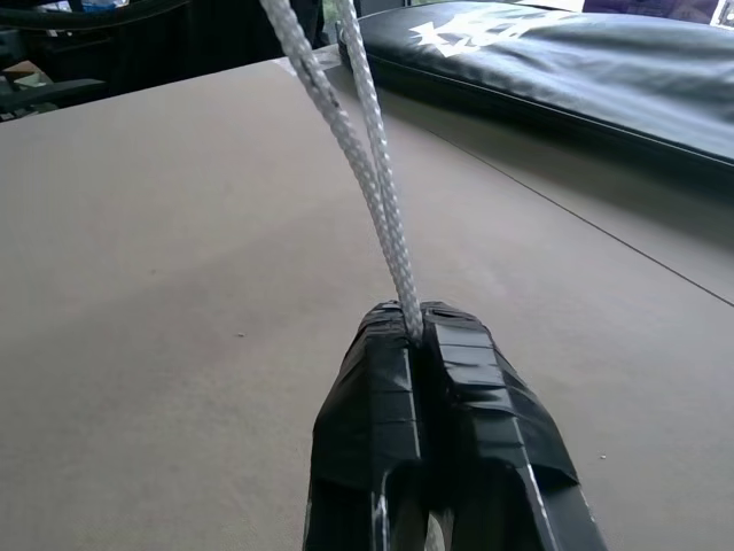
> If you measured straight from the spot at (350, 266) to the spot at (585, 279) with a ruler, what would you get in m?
0.109 metres
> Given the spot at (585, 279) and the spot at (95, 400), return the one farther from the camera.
The spot at (585, 279)
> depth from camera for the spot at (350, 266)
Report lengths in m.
0.223 metres
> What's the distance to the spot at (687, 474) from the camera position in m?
0.129 metres
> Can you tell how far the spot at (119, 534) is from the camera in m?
0.135 metres
